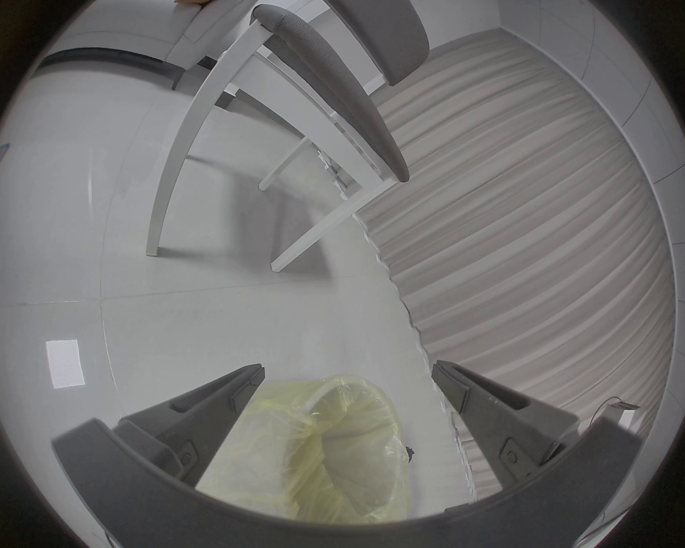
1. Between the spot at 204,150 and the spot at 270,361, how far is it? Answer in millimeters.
736 millimeters
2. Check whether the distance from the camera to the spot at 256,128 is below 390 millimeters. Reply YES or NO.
NO
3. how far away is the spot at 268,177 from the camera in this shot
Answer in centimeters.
62.9 centimeters
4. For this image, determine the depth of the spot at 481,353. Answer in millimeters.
1047 millimeters
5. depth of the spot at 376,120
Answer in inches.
7.7 inches
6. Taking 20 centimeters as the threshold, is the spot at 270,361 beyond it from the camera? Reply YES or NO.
YES
